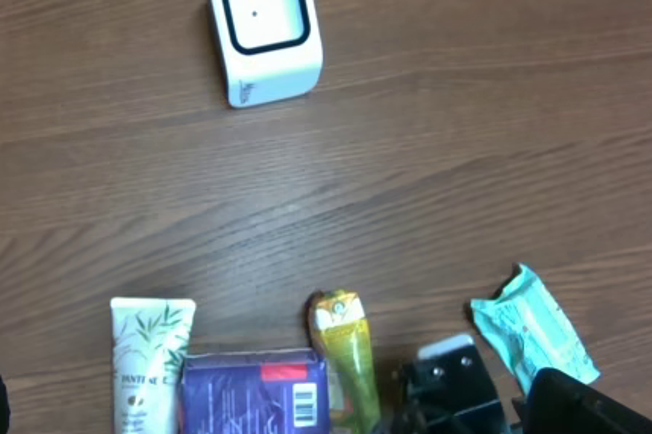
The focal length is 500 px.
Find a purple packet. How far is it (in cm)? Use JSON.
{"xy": [253, 393], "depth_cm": 39.2}
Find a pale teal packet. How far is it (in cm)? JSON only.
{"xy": [521, 320], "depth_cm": 46.6}
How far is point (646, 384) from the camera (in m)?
0.485
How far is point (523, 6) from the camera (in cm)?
54.2
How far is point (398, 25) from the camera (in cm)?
52.3
